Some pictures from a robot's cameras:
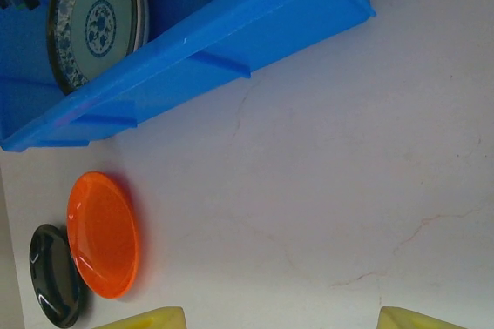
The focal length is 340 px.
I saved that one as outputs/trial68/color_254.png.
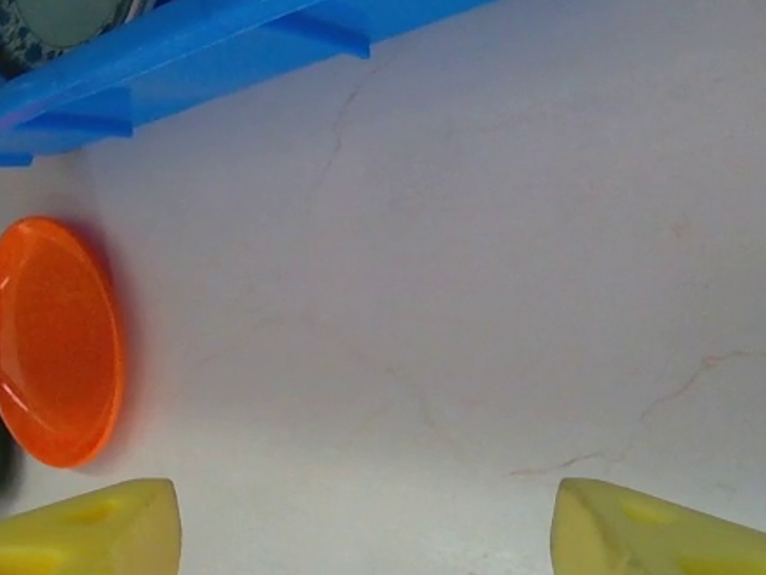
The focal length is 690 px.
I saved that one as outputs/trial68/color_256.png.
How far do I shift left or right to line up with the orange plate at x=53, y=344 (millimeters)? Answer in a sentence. Seen from the wrist camera, the orange plate at x=53, y=344 is offset from the fingertips by 191 mm left.
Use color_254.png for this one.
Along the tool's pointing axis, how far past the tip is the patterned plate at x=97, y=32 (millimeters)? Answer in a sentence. Ignoring sideways offset, the patterned plate at x=97, y=32 is ahead of the fingertips along the tool axis by 312 mm.
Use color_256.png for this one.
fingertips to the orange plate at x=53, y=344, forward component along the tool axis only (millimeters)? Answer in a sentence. The along-axis distance from the fingertips to the orange plate at x=53, y=344 works out to 282 mm.
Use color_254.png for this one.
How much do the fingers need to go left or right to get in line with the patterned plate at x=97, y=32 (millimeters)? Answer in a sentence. The horizontal offset in the image from the tool tip to the patterned plate at x=97, y=32 is 186 mm left.
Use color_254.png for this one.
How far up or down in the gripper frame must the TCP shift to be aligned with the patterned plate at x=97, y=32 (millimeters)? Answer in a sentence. In the gripper frame, the patterned plate at x=97, y=32's up/down displacement from the approach line is 71 mm up.
